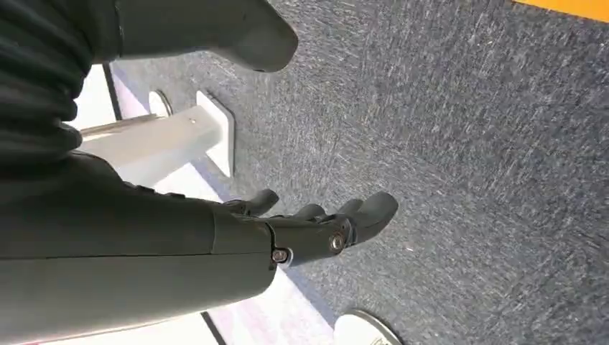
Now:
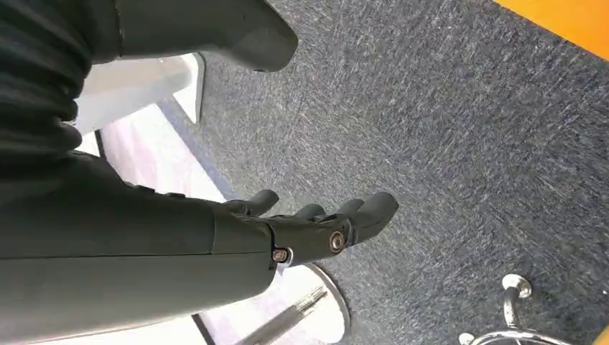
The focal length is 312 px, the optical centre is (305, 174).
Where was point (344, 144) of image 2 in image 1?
[387, 180]
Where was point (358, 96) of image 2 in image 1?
[397, 128]
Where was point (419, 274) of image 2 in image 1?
[497, 318]
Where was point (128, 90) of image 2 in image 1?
[164, 153]
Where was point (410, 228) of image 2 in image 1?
[478, 264]
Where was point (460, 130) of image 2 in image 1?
[522, 148]
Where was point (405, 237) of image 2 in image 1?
[473, 276]
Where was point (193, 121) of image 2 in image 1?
[227, 175]
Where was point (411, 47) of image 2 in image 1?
[448, 69]
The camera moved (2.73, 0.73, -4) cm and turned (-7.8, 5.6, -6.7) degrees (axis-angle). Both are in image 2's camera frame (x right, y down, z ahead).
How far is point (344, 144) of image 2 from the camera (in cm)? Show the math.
In image 1: (387, 180)
Lens distortion: small
With the camera's turn undone = (387, 180) rotated by (7.8, -5.6, 6.7) degrees = (357, 145)
Disparity in x = 357 - 344 = 13 px
Pixels from centre = 357 - 305 = 52 px
Depth = (focal length · move right - pixels from centre · move ahead) / disparity = (312 · 2.73 - 52 · (-4)) / 13 = (851.76 - (-208)) / 13 = 1059.76 / 13 = 81.5 cm
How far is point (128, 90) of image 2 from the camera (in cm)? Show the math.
In image 1: (164, 153)
Lens distortion: small
With the camera's turn undone = (164, 153) rotated by (7.8, -5.6, 6.7) degrees = (128, 88)
Disparity in y = 88 - 90 = -2 px, too small to triangulate
Depth by eye ≈ 112.8 cm
